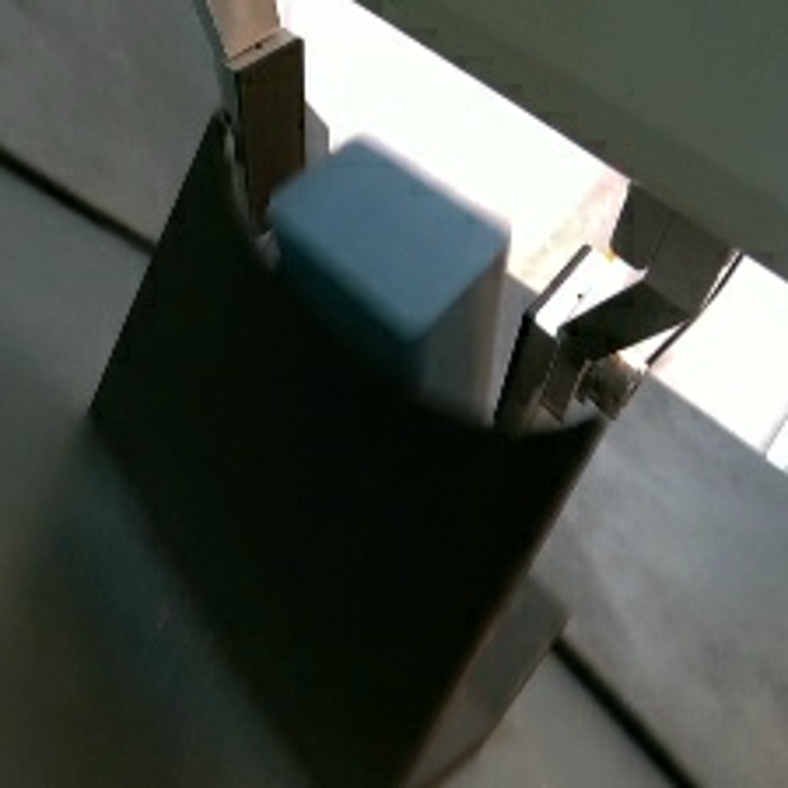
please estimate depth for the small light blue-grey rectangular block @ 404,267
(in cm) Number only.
11.5
